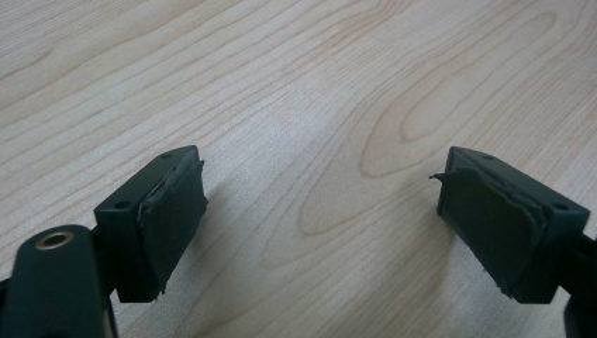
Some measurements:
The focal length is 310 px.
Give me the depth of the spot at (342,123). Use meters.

0.12

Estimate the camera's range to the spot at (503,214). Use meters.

0.07

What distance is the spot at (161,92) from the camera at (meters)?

0.12

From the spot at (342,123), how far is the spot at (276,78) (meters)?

0.03

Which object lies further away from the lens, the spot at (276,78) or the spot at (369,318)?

spot at (276,78)

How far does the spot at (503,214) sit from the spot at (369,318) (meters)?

0.05

